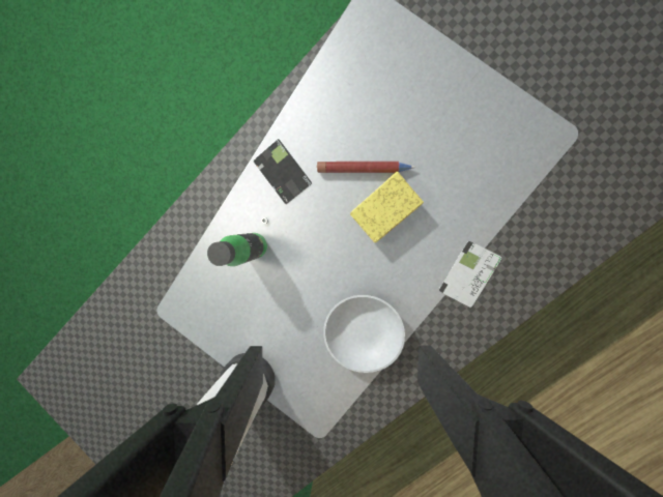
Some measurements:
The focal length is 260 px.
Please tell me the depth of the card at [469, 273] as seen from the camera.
15.4 inches.
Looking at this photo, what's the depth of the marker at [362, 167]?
14.9 inches.
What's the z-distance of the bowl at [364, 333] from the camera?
16.4 inches.
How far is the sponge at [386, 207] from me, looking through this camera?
14.3 inches.
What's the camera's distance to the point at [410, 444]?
27.6 inches.
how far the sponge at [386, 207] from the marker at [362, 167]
2.7 inches.
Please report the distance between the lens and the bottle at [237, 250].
13.3 inches.
